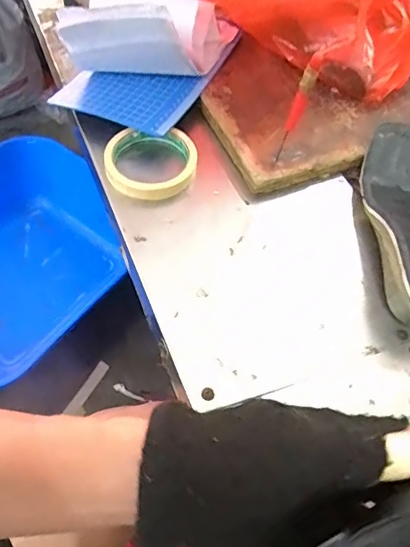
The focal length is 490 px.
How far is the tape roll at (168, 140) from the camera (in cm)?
50.4
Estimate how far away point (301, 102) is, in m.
0.431
